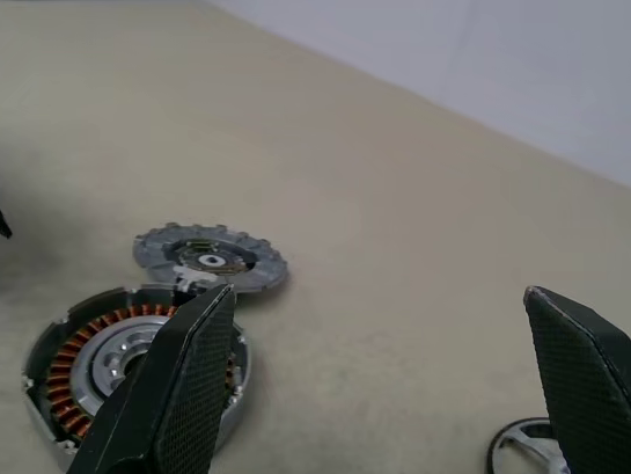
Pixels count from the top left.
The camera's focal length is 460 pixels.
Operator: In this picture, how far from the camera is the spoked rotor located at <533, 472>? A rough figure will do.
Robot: 19cm.
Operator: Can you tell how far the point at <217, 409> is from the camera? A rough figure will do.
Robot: 9cm.
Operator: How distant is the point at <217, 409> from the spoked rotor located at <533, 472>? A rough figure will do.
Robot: 16cm.
